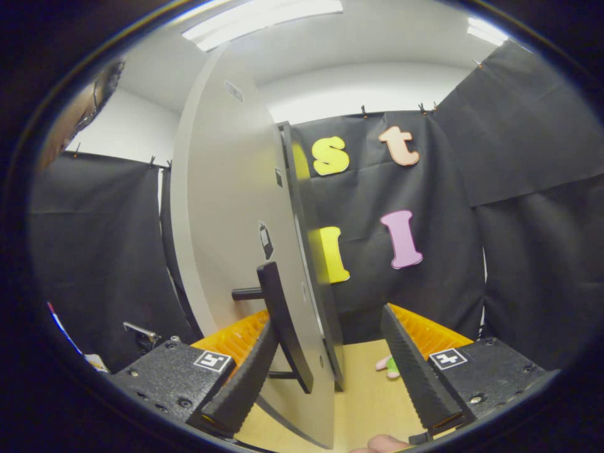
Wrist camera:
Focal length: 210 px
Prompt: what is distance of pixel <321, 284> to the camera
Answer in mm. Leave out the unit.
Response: 532

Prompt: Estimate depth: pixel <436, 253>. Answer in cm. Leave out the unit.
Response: 87.5

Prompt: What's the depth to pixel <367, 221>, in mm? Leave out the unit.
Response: 1020

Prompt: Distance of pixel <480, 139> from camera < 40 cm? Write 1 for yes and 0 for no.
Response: 0

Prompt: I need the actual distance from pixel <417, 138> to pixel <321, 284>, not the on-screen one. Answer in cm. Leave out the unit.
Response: 115.4

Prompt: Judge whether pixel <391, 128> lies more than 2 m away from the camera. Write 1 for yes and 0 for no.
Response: 0

